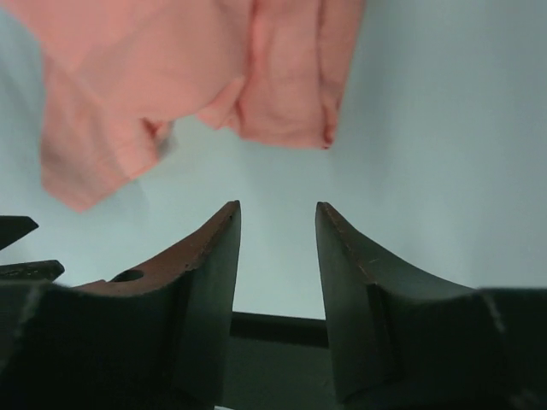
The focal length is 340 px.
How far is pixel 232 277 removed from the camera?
0.394 ft

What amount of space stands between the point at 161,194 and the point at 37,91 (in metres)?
0.159

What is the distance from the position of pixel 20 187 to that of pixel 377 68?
41.3 centimetres

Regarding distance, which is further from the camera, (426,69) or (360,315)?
(426,69)

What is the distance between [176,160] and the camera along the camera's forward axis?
28.4 cm

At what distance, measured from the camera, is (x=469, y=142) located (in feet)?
0.643

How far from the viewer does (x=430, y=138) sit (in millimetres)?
204

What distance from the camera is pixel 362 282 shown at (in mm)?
71

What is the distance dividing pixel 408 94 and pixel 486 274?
0.427ft

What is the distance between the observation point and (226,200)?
0.922ft

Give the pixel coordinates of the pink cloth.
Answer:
(214, 68)

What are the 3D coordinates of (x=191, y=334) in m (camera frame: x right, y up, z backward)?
(-0.020, -0.029, -0.076)

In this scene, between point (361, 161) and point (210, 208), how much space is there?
0.444 ft

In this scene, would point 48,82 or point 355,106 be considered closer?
point 355,106

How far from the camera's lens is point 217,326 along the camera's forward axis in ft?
0.327

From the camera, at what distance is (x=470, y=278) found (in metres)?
0.226

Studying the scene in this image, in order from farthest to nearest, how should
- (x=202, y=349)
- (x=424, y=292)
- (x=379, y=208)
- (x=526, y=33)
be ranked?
(x=379, y=208)
(x=526, y=33)
(x=202, y=349)
(x=424, y=292)

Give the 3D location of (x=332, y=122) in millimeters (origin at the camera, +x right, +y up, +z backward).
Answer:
(34, 52, -207)
